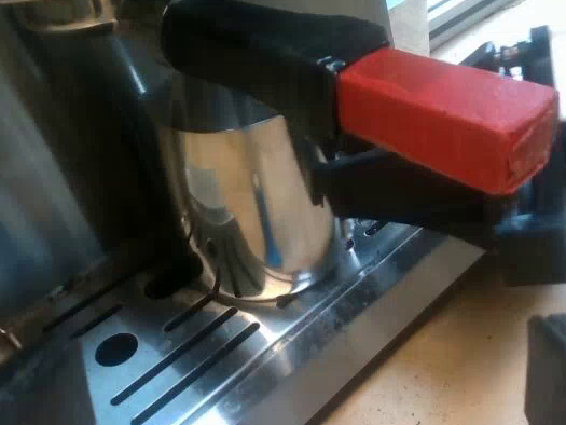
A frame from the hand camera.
Input: Between the spot at pixel (86, 93) and the red block @ (450, 118), what's closest to the camera?
Output: red block @ (450, 118)
Input: the depth at the shiny steel mug @ (244, 204), in m? Just the number.
Output: 0.268
Input: Which one is deeper in the image, the wooden table @ (437, 376) or the spot at pixel (221, 57)?
Output: wooden table @ (437, 376)
Input: How far does the camera sit from the spot at pixel (73, 5), in m? Just the number.
Output: 0.202
Input: Using depth, how far is the red block @ (450, 118) from the shiny steel mug @ (244, 204), in m? Just the number.
Output: 0.146
Input: Depth to the spot at pixel (485, 341), please. Measure in m. Just the number.
Output: 0.327
